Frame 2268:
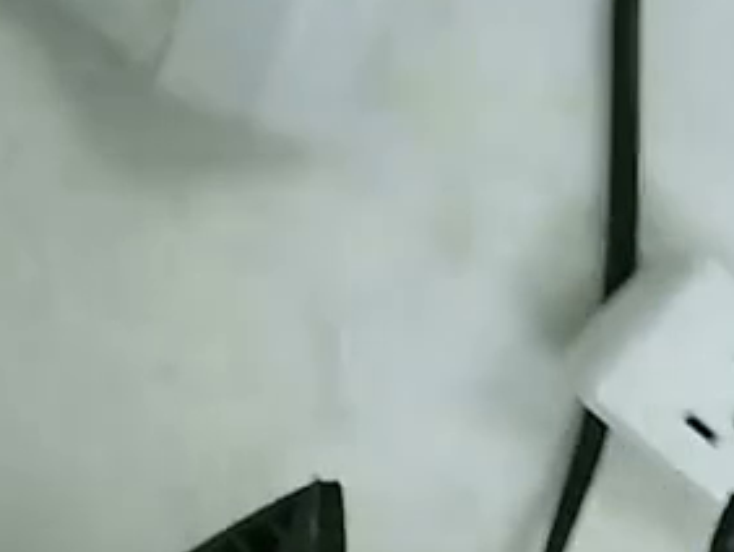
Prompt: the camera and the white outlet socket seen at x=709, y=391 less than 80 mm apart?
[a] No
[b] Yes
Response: a

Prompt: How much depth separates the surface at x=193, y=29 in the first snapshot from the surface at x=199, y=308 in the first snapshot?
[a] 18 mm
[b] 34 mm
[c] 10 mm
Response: b

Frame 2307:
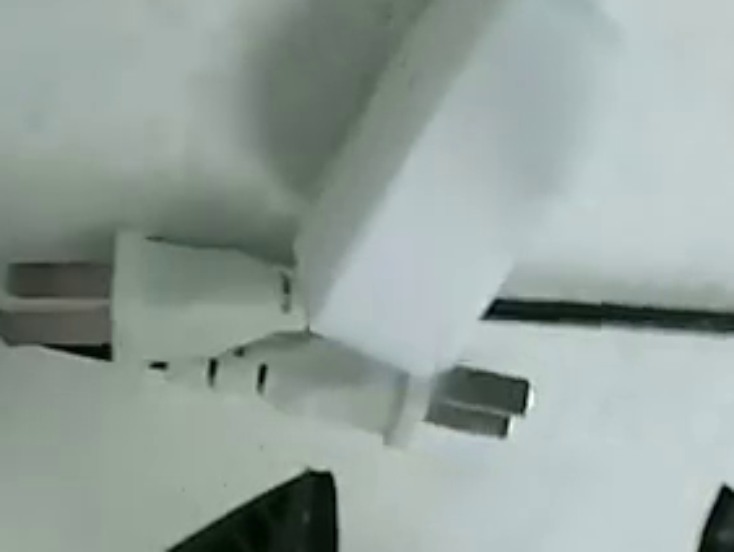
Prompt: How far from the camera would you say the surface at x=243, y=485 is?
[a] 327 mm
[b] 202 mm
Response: b

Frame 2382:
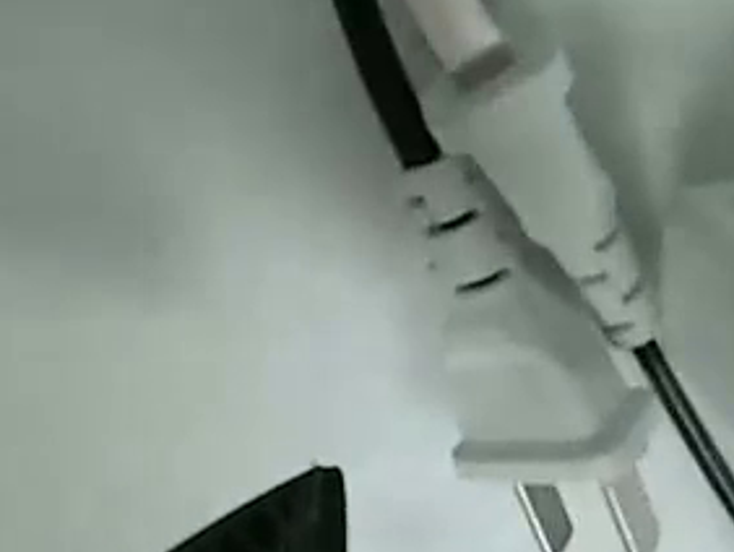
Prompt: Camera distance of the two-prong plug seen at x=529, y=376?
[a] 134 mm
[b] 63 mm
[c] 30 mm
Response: a

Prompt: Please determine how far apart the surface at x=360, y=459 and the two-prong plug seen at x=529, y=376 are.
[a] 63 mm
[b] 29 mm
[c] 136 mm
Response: b

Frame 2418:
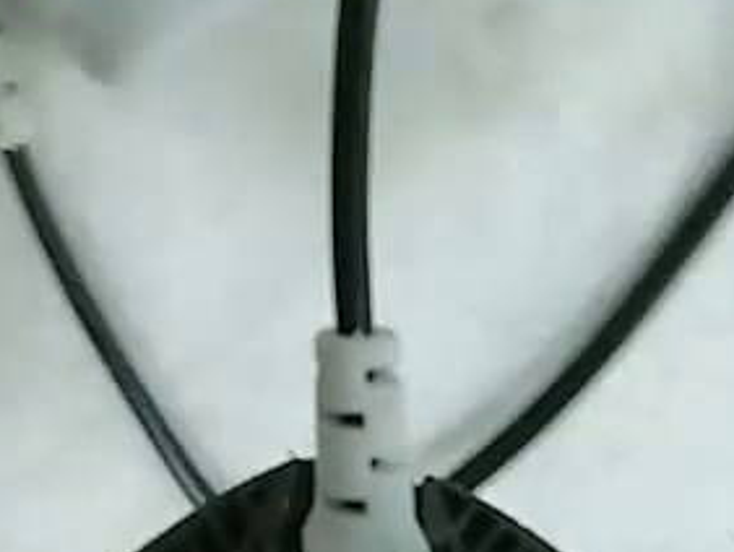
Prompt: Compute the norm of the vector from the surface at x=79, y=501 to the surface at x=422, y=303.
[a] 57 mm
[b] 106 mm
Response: a

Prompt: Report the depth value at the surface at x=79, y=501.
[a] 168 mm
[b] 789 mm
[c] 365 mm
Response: a

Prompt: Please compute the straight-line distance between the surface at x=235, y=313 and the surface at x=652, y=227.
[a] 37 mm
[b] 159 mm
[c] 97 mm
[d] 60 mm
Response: d

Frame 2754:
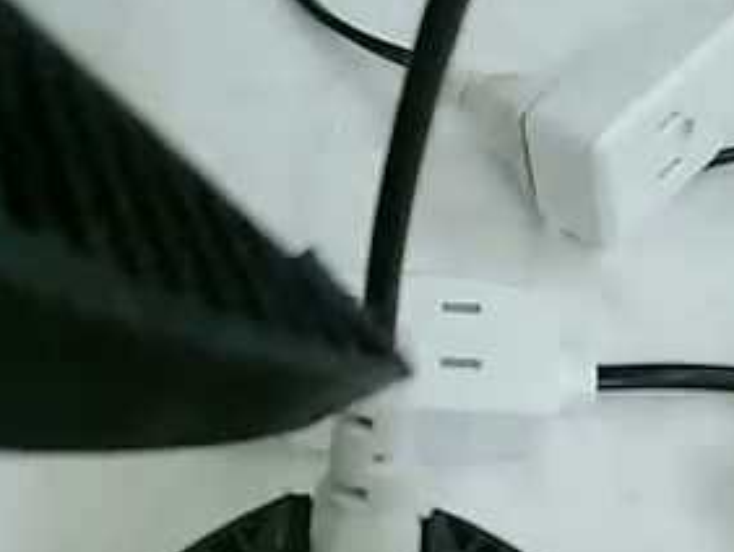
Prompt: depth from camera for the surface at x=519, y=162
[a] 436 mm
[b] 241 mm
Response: b

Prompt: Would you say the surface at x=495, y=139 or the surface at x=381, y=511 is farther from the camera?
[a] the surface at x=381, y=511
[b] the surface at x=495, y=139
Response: b

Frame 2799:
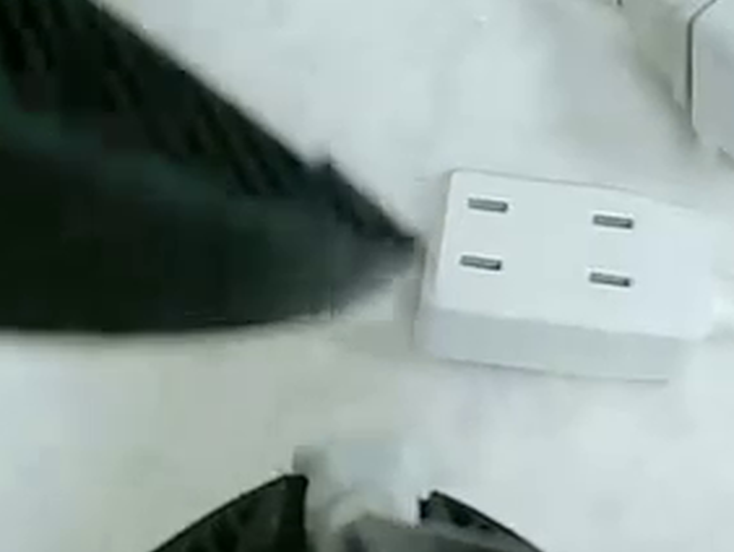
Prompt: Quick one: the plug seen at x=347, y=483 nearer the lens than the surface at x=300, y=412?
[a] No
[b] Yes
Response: b

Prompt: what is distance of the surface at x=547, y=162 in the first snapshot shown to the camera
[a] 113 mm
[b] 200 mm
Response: b

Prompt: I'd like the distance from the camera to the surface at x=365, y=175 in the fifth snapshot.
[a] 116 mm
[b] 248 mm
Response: b

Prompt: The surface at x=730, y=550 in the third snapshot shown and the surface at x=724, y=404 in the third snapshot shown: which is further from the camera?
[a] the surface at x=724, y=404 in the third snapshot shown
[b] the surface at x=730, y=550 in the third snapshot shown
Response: b

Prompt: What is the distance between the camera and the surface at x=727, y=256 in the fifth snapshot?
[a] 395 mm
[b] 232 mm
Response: b

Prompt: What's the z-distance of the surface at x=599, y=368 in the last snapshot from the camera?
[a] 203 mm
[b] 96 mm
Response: a

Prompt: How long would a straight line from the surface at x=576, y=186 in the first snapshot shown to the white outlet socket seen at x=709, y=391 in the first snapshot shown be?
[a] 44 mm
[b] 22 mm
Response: a

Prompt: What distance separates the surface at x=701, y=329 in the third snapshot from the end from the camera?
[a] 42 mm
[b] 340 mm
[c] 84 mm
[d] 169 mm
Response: d

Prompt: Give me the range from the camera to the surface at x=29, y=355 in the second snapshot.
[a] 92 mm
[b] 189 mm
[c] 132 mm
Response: b

